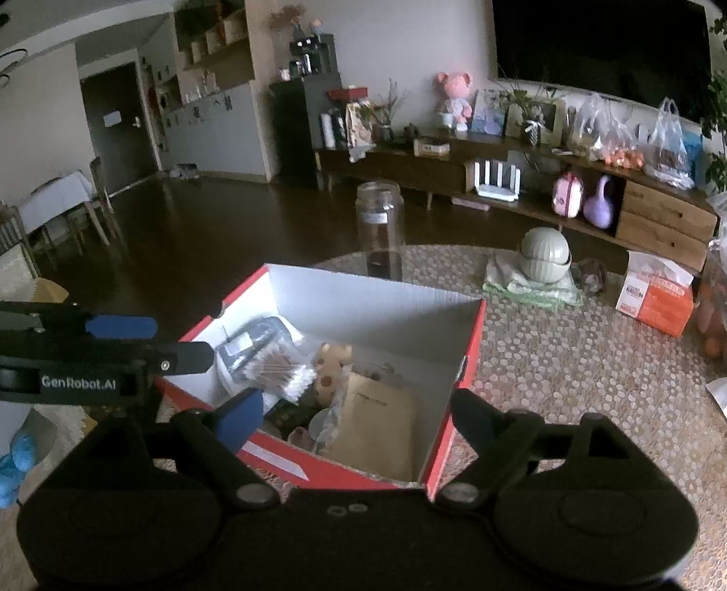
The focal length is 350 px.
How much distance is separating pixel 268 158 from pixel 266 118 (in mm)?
372

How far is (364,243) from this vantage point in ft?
1.58

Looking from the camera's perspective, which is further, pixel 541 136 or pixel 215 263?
pixel 215 263

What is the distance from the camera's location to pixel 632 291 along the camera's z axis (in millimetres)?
417

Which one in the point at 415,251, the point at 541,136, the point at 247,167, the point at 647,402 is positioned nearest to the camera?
the point at 647,402

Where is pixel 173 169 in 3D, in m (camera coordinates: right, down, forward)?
(-2.552, -1.732, 4.012)

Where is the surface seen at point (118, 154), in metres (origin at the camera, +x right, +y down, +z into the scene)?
(-3.556, -2.113, 3.861)

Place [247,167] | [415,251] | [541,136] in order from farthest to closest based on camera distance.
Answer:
1. [247,167]
2. [541,136]
3. [415,251]

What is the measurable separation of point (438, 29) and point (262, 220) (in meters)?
1.73

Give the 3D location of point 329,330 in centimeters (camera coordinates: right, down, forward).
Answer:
(-4.4, 4.5, 45.6)

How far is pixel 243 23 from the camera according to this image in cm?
228.1

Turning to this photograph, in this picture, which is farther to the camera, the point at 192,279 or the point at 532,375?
the point at 192,279

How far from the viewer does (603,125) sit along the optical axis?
119.1 cm

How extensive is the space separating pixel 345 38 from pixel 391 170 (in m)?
1.15

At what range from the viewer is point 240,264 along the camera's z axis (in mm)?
1843

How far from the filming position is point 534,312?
476 mm

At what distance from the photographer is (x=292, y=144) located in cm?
253.1

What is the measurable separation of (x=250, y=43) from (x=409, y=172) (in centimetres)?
185.1

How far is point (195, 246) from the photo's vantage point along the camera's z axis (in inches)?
84.27

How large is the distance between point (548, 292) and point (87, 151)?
485.8cm

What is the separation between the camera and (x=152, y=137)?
4.12 meters

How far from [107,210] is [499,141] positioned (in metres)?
3.41
